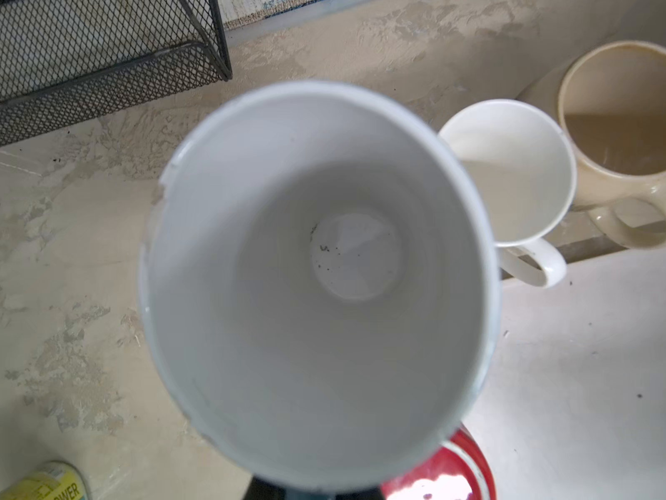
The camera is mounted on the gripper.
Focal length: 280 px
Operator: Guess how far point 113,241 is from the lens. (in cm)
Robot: 27.2 cm
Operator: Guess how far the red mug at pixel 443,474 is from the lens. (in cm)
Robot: 17.1 cm
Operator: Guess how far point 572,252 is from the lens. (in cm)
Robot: 24.7 cm
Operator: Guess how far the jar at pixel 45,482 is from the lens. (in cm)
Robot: 25.2 cm
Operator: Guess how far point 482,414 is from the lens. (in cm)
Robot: 25.3 cm
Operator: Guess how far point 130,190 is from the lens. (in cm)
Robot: 27.0 cm
